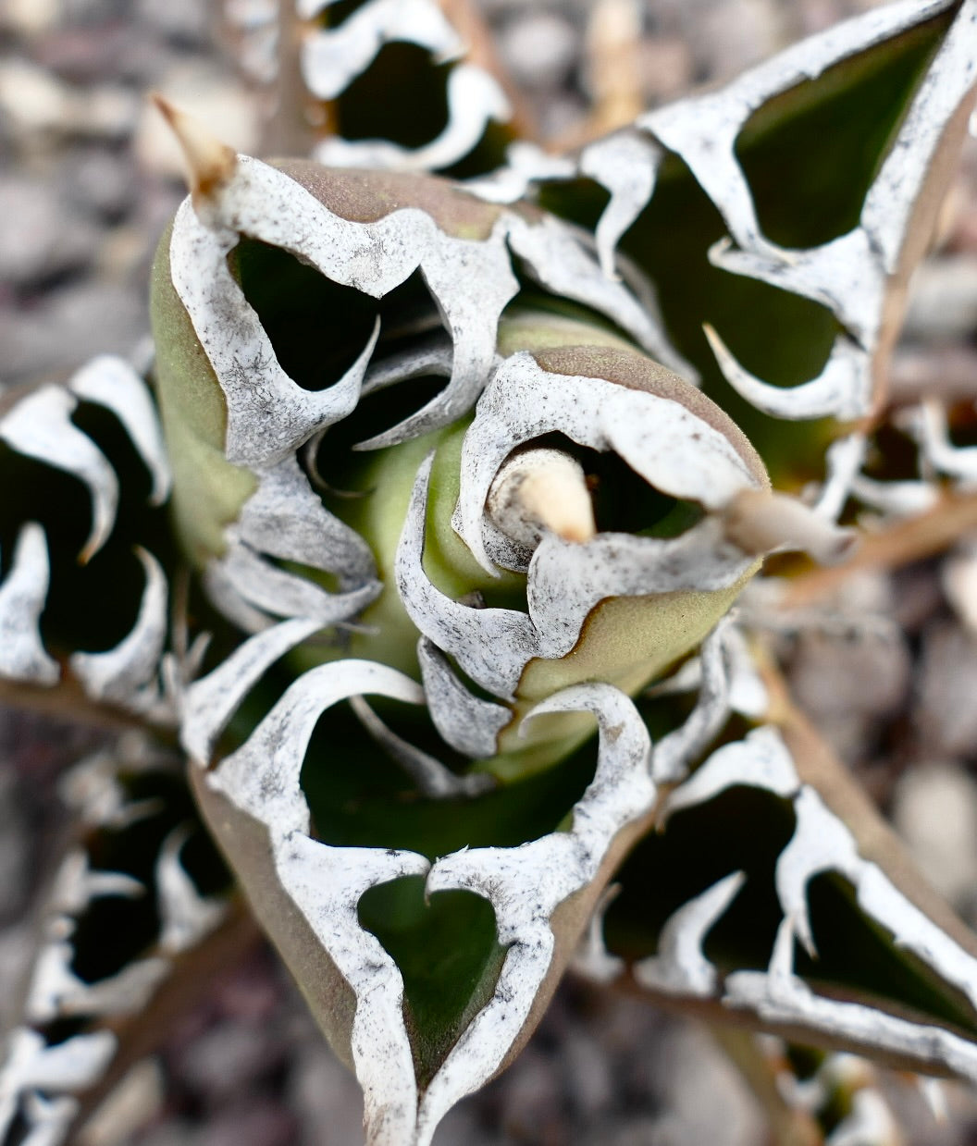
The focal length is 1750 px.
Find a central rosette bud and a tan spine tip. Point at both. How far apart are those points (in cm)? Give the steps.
Central rosette bud: at (443, 447), depth ≈ 19.5 cm
Tan spine tip: at (199, 154), depth ≈ 16.1 cm
Offset in the image plane ≈ 3.3 cm
Depth offset = 19.5 - 16.1 = 3.4 cm
Total distance = √(offset in the image plane² + depth offset²) = √(3.3² + 3.4²) = 4.7 cm
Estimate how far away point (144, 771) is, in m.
0.278
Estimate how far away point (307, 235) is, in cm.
17.4
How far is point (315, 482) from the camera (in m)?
0.209
